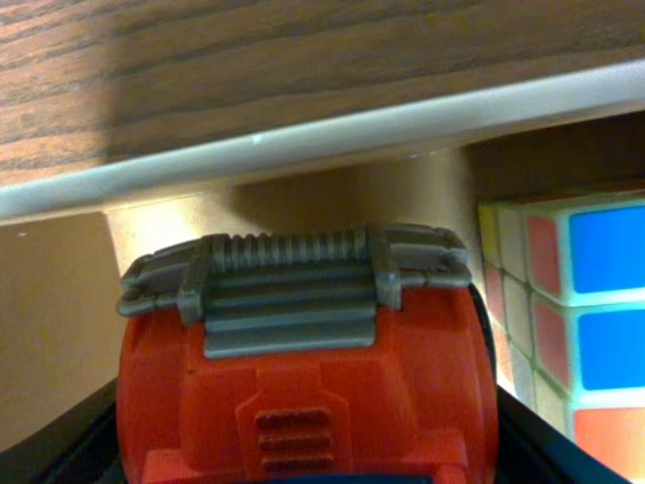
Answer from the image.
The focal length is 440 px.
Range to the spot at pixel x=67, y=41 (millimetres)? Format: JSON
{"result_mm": 142}
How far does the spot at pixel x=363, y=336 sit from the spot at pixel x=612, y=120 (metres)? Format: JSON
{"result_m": 0.113}
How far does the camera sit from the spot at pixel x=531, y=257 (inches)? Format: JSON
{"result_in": 3.8}
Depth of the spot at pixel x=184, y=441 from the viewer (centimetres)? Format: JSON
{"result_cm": 6.3}
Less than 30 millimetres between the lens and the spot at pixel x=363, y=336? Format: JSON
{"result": false}
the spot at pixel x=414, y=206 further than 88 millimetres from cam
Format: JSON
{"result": true}
